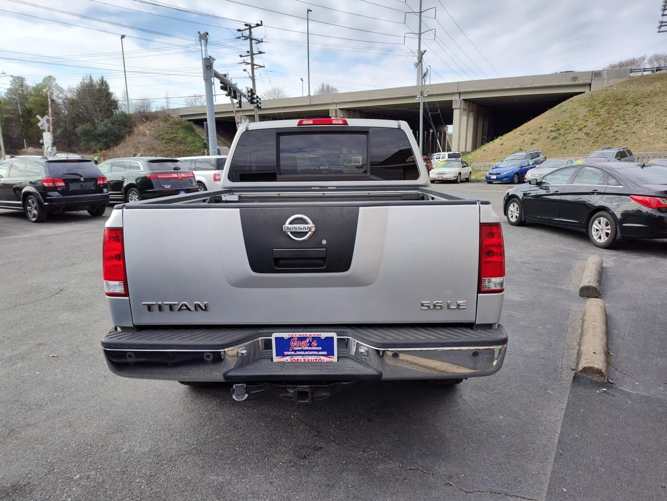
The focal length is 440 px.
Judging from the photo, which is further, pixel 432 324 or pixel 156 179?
pixel 156 179

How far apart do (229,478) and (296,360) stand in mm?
795

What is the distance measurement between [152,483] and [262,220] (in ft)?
5.33

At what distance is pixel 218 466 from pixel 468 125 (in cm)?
5207

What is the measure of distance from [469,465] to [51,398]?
3.15m

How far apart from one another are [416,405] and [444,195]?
5.34ft

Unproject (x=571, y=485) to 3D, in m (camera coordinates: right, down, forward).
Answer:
(1.33, 1.31, 2.47)

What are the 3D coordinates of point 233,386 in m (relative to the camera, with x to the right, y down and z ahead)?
(-0.63, 0.86, 2.82)

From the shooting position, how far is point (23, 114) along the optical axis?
73.1 metres

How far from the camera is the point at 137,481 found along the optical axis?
254 cm

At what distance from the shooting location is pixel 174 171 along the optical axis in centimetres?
1555

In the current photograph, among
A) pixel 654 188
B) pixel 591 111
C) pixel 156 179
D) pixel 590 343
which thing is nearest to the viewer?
pixel 590 343

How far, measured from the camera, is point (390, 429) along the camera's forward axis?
304 centimetres

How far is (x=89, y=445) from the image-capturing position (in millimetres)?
2877

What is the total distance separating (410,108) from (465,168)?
29.3 meters

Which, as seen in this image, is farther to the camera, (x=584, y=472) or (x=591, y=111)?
(x=591, y=111)

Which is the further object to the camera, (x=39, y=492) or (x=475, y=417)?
(x=475, y=417)

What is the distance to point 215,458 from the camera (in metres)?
2.75

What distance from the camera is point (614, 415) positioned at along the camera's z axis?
10.3 ft

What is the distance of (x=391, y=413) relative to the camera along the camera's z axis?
3.24 meters

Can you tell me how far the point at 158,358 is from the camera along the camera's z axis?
8.18 feet

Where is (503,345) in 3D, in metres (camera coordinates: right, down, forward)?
(0.96, 0.54, 2.51)

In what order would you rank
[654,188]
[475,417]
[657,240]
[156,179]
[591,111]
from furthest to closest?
[591,111] > [156,179] > [657,240] > [654,188] > [475,417]
